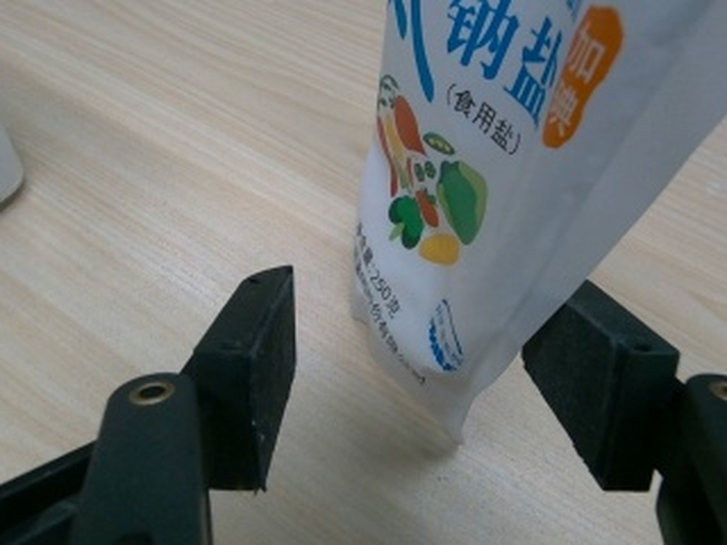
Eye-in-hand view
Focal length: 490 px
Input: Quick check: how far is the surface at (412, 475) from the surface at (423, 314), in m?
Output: 0.05 meters.
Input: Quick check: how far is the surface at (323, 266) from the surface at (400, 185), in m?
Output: 0.06 meters.
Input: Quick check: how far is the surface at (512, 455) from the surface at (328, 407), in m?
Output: 0.06 meters.
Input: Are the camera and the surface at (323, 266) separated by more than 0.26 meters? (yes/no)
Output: No.
